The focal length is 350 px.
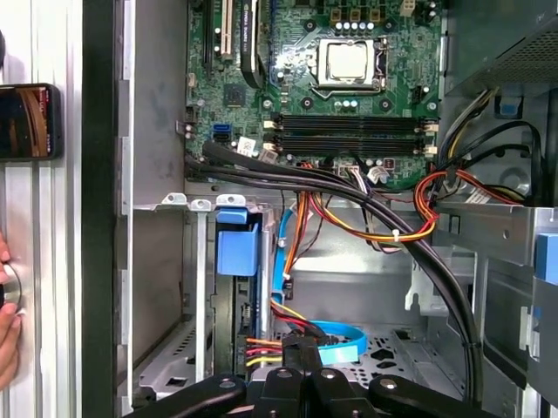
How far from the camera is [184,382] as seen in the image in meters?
0.22

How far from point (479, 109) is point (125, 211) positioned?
30.5cm

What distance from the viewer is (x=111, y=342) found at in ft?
0.63

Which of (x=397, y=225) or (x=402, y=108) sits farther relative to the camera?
(x=402, y=108)

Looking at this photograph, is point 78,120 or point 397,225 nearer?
point 397,225

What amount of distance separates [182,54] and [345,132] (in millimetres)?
176

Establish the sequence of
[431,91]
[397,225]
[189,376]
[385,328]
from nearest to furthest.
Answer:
1. [189,376]
2. [397,225]
3. [431,91]
4. [385,328]

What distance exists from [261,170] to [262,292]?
0.330ft

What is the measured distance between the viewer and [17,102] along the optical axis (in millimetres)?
357

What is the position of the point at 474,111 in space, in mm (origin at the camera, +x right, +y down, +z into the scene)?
(177, -92, 309)

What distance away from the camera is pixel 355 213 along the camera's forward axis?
35.2 centimetres

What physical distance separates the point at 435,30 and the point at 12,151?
44.6 cm

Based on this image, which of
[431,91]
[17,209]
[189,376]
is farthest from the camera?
[17,209]

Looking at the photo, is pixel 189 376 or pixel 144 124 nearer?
pixel 189 376

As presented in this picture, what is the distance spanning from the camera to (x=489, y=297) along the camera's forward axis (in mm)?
257

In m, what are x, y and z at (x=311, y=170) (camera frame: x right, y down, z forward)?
(0.026, -0.035, 0.279)

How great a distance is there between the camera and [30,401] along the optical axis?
38.4 cm

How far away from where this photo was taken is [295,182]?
272mm

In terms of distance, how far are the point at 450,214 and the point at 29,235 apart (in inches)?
17.02

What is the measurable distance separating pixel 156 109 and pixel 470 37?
0.27 metres

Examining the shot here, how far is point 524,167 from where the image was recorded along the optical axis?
33.3 centimetres

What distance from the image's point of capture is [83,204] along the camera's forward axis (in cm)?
19.0

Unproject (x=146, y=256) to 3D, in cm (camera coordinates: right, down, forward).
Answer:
(-10.5, 3.4, 27.2)
